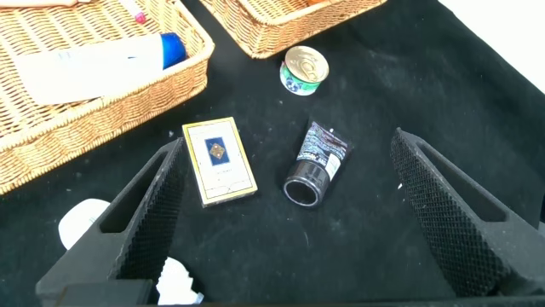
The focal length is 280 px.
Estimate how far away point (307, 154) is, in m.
0.32
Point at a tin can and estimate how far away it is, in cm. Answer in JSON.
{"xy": [305, 66], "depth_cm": 37.9}
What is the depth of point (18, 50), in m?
0.31
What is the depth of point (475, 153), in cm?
45.2
